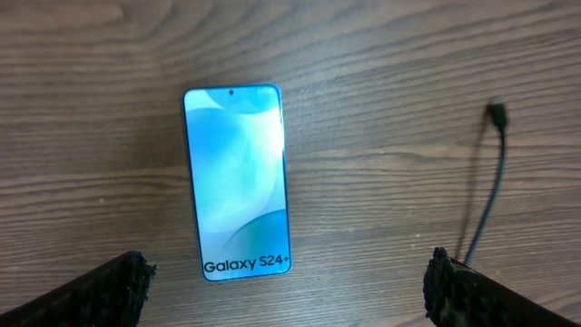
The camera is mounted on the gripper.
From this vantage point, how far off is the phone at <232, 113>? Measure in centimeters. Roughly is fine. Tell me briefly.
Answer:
Relative to the camera, the phone at <232, 113> sits at a depth of 23 centimeters.
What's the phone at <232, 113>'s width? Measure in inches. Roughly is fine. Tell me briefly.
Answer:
The phone at <232, 113> measures 3 inches across.
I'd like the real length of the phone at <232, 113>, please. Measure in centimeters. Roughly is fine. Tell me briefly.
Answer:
The length of the phone at <232, 113> is about 16 centimeters.
